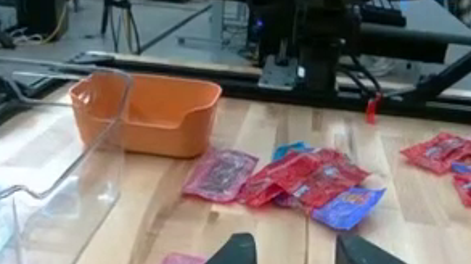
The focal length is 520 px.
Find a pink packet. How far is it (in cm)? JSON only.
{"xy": [222, 169], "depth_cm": 52.8}
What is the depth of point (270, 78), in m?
0.78
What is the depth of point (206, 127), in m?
0.55
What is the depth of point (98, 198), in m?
0.46
